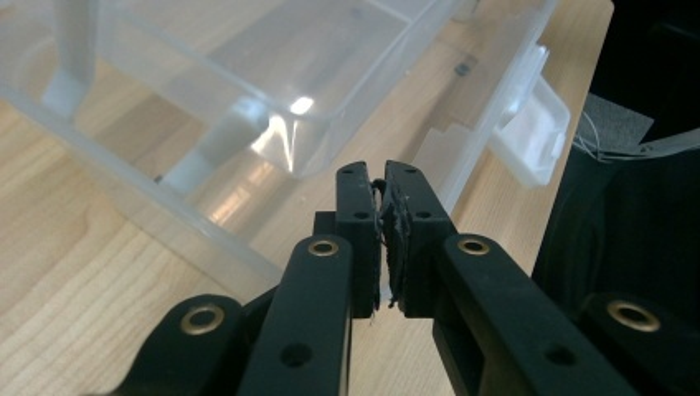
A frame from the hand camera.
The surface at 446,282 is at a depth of 73 millimetres.
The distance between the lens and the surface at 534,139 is 207 millimetres.
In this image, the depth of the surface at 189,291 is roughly 201 millimetres.
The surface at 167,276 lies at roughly 203 millimetres from the camera.
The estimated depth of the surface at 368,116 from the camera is 288 millimetres.
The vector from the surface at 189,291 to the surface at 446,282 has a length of 172 millimetres.
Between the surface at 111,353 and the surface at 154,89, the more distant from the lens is the surface at 154,89.
